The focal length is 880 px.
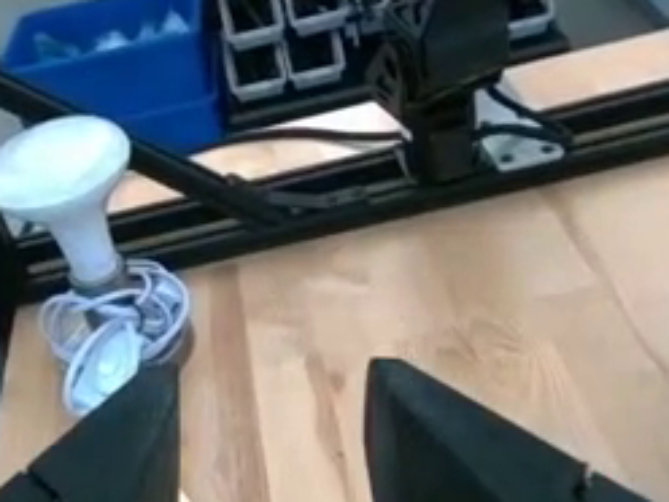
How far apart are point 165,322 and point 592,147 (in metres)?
0.350

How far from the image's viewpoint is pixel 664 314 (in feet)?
1.893

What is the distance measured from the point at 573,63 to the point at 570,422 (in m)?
0.408

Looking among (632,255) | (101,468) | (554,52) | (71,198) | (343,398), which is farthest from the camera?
(554,52)

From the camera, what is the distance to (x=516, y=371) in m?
0.558

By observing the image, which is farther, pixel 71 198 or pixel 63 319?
pixel 63 319

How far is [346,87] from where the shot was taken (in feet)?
7.827

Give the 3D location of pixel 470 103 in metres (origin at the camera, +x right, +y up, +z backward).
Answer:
(0.096, 0.108, -0.665)

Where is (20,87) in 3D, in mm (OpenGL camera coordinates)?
(-216, 113, -575)

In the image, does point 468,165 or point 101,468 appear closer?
point 101,468

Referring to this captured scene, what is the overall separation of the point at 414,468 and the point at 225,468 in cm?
45.9

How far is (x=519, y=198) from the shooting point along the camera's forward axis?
694mm

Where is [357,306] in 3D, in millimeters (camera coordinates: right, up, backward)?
(13, -39, -626)

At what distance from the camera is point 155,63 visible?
2233mm

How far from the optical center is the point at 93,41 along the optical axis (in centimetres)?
250.7

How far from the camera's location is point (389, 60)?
2.106 ft

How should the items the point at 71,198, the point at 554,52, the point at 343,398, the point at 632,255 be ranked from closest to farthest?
the point at 71,198 → the point at 343,398 → the point at 632,255 → the point at 554,52

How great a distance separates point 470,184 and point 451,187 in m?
0.014

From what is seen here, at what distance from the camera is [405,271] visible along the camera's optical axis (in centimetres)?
64.7

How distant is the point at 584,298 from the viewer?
597mm

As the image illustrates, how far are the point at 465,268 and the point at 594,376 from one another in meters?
0.128

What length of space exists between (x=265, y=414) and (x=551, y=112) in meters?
0.360

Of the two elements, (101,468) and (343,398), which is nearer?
(101,468)
